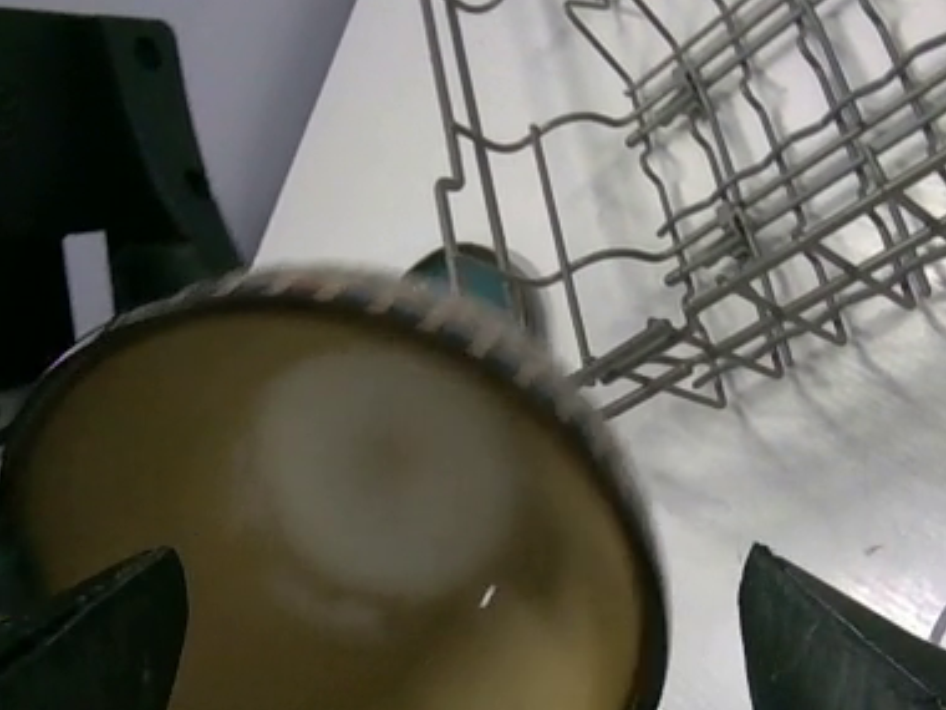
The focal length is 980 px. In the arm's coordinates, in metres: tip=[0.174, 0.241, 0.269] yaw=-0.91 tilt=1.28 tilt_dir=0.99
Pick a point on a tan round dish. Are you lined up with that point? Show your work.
Tan round dish: pixel (392, 504)
Where the gripper would land if lowered straight down: (570, 588)
Error right in the image: about -0.025 m
Error up in the image: about 0.015 m
Image right, in the arm's axes = (cos(yaw), sin(yaw)) = (cos(-0.91), sin(-0.91)) = (0.614, -0.790)
Image up, in the arm's axes = (-sin(yaw), cos(yaw)) = (0.790, 0.614)
Move = error right * image right + error up * image up = -0.025 * (0.614, -0.790) + 0.015 * (0.790, 0.614) = (-0.004, 0.029) m
New position = tip + move = (0.174, 0.241) + (-0.004, 0.029) = (0.170, 0.270) m
Length of the move = sqrt((-0.004)^2 + 0.029^2) = 0.029 m
Lined up (within 0.02 m)? 0.029 >= 0.02, so no
